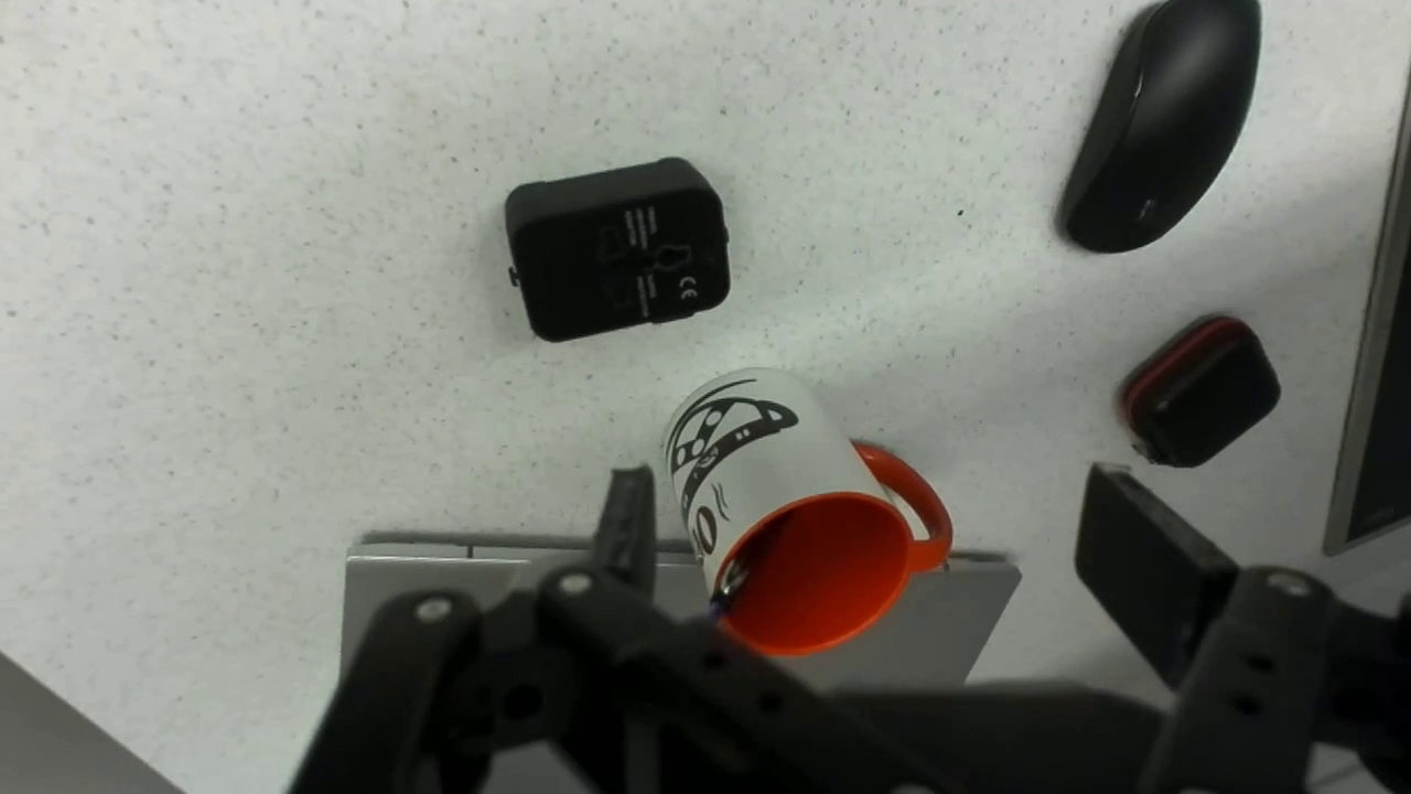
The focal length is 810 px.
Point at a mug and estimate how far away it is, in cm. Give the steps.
Position in the image: (854, 555)
Endpoints: (690, 397), (879, 616)
Span in the image = √((879 − 690)² + (616 − 397)²) = 289 px
Actual span ≈ 12.3 cm
Distance = focal length × actual span ÷ span in the image = 810 × 12.3 ÷ 289 = 34.5 cm
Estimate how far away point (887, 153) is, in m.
0.334
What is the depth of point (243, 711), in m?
0.397
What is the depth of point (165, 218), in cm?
28.0
